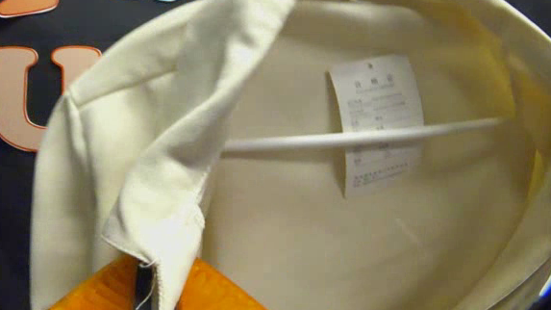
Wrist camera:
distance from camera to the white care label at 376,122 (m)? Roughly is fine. 0.17 m
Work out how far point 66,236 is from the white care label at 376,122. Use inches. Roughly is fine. 8 in
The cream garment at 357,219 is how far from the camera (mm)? 175 mm
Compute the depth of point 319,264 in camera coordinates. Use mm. 170 mm
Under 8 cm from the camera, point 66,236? no
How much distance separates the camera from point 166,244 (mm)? 108 mm
